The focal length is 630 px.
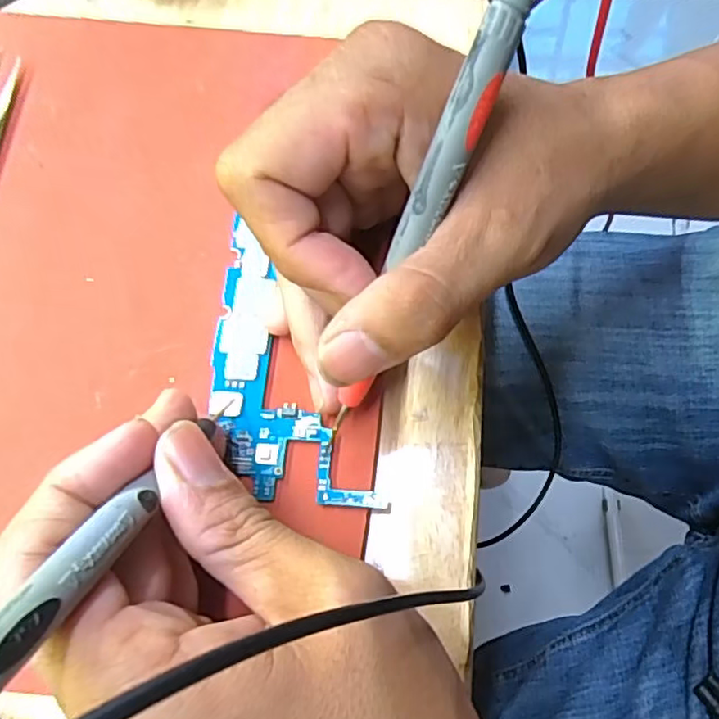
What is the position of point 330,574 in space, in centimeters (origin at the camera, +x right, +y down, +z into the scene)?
(-0.6, 5.0, 14.1)

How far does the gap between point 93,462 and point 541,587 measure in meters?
0.825

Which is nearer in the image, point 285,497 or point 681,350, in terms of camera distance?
point 285,497

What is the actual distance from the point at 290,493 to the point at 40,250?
0.129m

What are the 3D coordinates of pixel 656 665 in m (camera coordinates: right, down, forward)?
(0.176, 0.181, 0.330)

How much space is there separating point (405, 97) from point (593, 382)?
23.8 cm

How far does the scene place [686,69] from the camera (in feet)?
0.720

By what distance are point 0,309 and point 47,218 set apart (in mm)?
38

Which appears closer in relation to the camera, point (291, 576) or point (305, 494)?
point (291, 576)

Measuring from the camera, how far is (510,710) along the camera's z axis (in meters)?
0.362

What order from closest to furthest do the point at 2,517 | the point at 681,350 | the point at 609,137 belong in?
the point at 609,137, the point at 2,517, the point at 681,350

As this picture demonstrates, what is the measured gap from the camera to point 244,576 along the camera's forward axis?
0.147m

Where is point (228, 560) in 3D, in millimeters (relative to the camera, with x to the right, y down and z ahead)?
(-31, 49, 150)

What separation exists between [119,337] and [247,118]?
97 millimetres

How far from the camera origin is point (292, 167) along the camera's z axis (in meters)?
0.160

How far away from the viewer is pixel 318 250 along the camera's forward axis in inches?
6.56

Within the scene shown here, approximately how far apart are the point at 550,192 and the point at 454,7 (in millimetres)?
150

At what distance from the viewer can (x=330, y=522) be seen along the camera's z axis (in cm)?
19.7

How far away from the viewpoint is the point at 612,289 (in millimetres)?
347

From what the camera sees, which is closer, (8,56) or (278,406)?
(278,406)

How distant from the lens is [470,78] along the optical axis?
154 millimetres

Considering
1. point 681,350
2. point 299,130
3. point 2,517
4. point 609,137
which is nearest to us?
point 299,130

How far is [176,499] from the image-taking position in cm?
15.6
